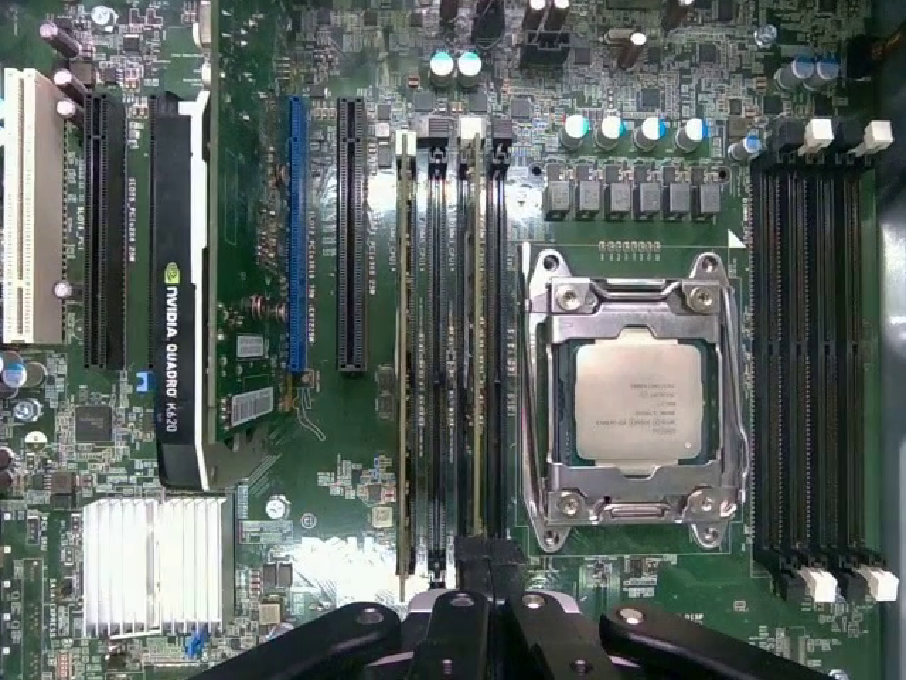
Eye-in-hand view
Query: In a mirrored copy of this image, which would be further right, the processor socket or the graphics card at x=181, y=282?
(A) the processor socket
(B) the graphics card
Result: B
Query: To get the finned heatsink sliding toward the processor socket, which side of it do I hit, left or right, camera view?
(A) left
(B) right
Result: A
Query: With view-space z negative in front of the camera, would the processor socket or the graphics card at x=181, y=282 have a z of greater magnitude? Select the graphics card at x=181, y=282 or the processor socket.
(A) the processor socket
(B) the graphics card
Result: A
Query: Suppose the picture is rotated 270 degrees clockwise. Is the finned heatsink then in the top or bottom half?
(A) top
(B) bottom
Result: B
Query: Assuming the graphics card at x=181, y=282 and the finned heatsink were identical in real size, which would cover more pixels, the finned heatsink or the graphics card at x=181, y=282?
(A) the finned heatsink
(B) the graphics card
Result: B
